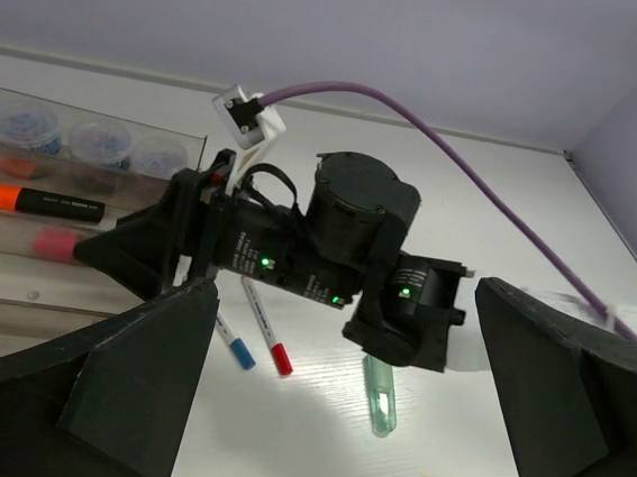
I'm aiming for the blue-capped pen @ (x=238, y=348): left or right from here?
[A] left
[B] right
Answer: A
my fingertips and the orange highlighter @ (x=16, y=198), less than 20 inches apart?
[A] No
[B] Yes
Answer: B
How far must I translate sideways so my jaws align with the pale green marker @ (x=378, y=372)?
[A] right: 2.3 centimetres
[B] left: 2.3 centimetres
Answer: A
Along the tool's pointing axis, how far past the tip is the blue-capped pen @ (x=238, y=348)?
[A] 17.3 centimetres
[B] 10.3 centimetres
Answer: B
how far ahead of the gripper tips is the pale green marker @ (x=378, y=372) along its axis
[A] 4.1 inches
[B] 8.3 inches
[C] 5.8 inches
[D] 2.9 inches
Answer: A
